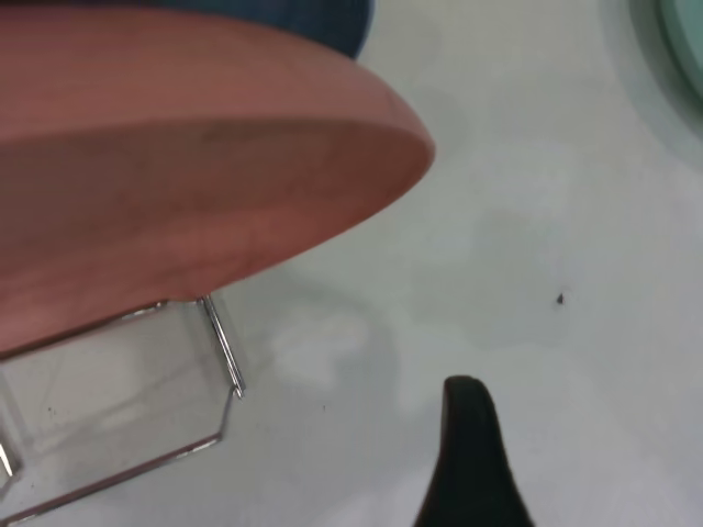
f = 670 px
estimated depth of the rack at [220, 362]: 27 cm
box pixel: box not found
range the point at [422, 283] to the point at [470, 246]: 3 cm
